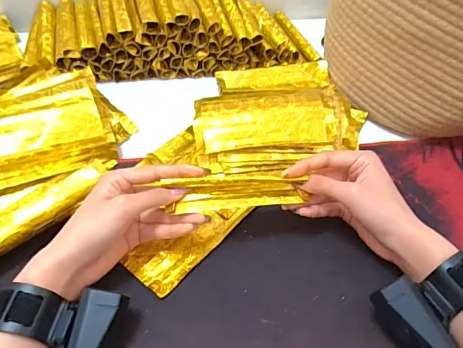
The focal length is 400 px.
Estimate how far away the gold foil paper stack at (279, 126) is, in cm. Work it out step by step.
Endpoints: (193, 132), (365, 119)
Actual span ≈ 19.3 cm
Apparent span = sqrt((365 - 193)^2 + (132 - 119)^2) = 172 px
Depth = focal length * actual span / apparent span = 400 * 19.3 / 172 = 44.9 cm
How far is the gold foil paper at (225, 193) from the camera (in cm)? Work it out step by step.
Endpoints: (167, 207), (306, 194)
Actual span ≈ 12.7 cm
Apparent span = sqrt((306 - 167)^2 + (207 - 194)^2) = 140 px
Depth = focal length * actual span / apparent span = 400 * 12.7 / 140 = 36.3 cm
